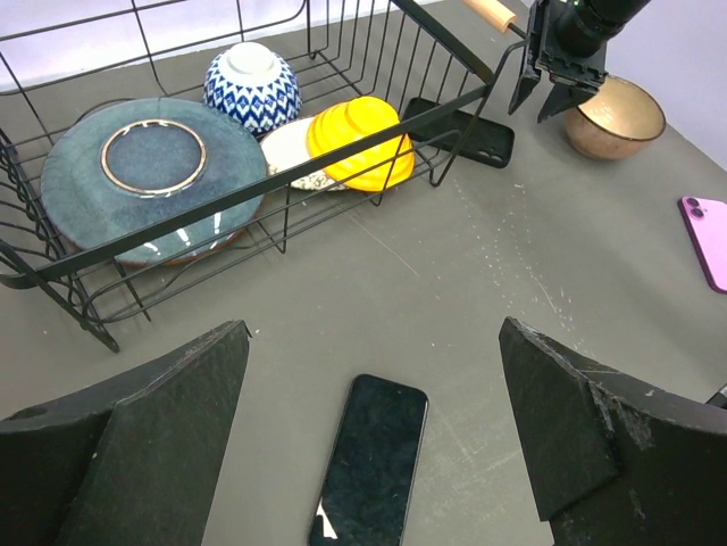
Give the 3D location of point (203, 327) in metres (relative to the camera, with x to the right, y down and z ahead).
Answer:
(-0.153, 0.049, 0.410)

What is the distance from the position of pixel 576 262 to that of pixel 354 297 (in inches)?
10.51

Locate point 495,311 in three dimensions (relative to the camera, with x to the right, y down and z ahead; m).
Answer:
(0.133, 0.039, 0.465)

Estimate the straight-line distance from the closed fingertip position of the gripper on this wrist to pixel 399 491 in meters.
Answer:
0.26

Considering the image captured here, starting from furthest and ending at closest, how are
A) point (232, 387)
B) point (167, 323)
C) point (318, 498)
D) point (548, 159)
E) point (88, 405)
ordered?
1. point (548, 159)
2. point (167, 323)
3. point (318, 498)
4. point (232, 387)
5. point (88, 405)

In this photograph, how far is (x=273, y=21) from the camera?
64.1 centimetres

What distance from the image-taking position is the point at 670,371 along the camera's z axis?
1.508 ft

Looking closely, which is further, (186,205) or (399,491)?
(186,205)

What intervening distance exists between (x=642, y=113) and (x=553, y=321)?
346 mm

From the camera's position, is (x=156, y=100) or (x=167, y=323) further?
(x=156, y=100)

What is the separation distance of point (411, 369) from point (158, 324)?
0.24 meters

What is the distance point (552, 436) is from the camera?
10.5 centimetres

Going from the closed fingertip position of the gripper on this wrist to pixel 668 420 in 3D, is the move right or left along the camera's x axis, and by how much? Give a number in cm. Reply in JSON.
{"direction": "right", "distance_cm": 4.4}

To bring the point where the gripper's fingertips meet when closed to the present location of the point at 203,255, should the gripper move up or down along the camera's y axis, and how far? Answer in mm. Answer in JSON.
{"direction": "up", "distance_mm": 37}

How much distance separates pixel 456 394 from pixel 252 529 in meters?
0.20

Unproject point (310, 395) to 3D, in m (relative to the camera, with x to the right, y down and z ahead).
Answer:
(-0.052, 0.107, 0.392)

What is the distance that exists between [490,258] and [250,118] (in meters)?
0.31

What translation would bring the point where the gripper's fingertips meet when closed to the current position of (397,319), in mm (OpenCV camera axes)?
(27, 26, 294)

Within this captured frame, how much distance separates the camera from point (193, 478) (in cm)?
10.7

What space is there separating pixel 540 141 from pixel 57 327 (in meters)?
0.61

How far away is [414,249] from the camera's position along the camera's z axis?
49.0cm

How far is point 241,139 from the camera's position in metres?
0.47

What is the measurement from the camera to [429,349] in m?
0.43

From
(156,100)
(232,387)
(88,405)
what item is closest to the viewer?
(88,405)

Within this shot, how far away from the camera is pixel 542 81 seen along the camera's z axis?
690 mm

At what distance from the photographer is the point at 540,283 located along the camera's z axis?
0.49 metres

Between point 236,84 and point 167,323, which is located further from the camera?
point 236,84
